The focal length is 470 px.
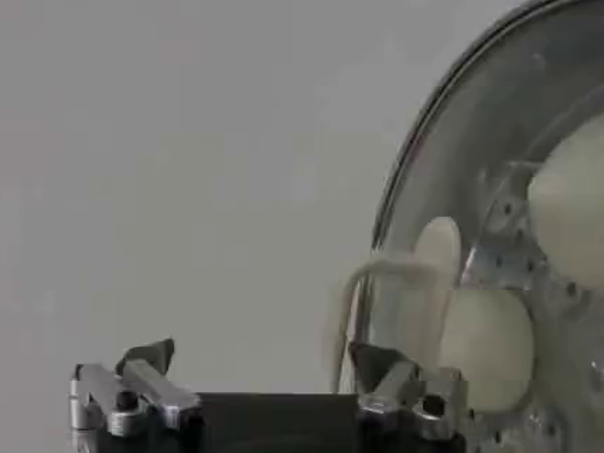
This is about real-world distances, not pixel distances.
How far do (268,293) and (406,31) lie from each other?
0.309 meters

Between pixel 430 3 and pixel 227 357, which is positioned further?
pixel 227 357

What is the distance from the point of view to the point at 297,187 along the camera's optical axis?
50.4cm

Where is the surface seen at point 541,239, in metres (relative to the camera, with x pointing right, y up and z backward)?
(0.107, -0.006, -0.224)

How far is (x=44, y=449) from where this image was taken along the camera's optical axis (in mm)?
517

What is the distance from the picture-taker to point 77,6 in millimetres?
427

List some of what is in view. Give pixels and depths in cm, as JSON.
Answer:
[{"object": "tray", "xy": [460, 157], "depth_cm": 29.7}]

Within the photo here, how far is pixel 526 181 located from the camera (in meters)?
0.297

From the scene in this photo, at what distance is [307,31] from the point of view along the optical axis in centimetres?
47.2

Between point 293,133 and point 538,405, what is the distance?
0.326 m

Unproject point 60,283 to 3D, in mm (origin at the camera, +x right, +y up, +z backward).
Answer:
(-264, -62, -480)

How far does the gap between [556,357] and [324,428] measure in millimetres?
188

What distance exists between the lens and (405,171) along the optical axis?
0.305 m

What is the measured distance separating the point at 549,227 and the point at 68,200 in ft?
1.410

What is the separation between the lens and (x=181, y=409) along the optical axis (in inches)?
4.65

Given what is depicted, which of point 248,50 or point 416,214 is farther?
point 248,50

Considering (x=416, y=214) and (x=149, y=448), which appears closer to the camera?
(x=149, y=448)

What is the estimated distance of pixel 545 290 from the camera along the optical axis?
0.276 metres
